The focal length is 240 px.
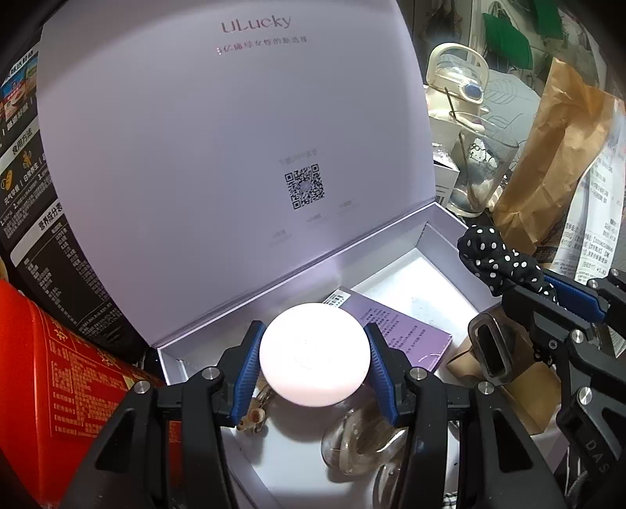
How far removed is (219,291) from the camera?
113mm

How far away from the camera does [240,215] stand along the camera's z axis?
0.103 meters

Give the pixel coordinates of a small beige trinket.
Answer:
(252, 417)

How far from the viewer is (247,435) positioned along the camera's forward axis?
0.123 metres

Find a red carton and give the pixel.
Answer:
[59,376]

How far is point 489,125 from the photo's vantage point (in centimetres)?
21.4

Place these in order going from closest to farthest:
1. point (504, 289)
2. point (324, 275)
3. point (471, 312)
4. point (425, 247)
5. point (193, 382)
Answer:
point (193, 382), point (504, 289), point (324, 275), point (471, 312), point (425, 247)

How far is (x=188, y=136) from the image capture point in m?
0.078

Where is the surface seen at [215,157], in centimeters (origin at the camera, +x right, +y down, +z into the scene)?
(-4.0, -4.5, 8.7)

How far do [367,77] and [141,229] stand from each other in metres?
0.137

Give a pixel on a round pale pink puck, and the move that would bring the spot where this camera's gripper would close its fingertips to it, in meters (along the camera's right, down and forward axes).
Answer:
(315,354), offset (0.002, 0.004, -0.033)

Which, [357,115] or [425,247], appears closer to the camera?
[357,115]

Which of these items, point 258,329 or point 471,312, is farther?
point 471,312

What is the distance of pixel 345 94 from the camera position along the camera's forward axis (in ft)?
0.329

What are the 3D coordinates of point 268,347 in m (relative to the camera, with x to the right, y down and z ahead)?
(-0.019, 0.036, 0.100)

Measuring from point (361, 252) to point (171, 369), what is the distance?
0.444 ft

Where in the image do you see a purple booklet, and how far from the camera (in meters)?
(407, 333), 0.121 meters

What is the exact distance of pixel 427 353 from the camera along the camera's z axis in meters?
0.106

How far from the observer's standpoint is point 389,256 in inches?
7.29

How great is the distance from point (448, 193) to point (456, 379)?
169 mm

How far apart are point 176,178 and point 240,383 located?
0.083m

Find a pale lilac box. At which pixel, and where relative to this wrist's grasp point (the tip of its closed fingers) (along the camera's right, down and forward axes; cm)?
[425,251], offset (10.3, -4.7, 7.0)
